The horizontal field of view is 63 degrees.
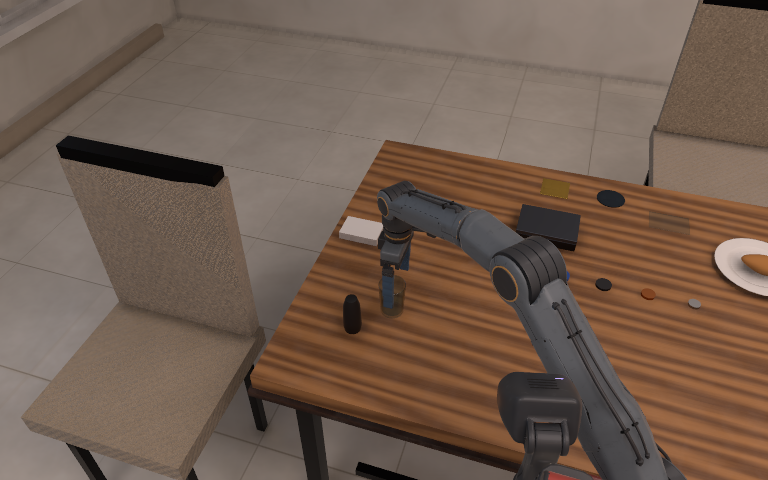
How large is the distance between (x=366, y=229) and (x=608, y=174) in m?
2.034

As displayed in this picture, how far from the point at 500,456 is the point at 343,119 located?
2.788 m

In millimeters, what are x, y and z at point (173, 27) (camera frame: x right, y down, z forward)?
(-1639, -1654, 4872)

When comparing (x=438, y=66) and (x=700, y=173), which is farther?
(x=438, y=66)

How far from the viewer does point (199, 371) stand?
1.853 m

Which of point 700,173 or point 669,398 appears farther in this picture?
point 700,173

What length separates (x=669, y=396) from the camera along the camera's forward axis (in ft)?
4.906

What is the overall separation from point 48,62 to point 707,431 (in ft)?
13.245

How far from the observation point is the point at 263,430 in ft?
7.472

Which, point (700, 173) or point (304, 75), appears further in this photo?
point (304, 75)

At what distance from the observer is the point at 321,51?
179.58 inches

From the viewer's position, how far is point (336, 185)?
11.072ft

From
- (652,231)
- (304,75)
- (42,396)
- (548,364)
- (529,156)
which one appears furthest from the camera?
(304,75)

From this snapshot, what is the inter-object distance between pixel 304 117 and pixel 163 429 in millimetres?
2528

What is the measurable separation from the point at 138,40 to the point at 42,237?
1.996 meters

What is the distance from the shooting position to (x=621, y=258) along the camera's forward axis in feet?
6.057

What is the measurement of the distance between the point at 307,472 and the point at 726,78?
7.349ft

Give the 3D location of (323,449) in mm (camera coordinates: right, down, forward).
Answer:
(-186, 643, 1920)

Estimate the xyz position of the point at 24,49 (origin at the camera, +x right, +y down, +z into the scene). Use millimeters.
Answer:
(-2119, -1123, 3689)

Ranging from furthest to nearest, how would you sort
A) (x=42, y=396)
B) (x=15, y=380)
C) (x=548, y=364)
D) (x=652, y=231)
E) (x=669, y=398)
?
(x=15, y=380) > (x=652, y=231) > (x=42, y=396) > (x=669, y=398) > (x=548, y=364)

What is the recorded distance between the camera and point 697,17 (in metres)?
2.455

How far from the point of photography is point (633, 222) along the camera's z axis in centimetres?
196.6

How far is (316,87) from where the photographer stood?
4.168 meters
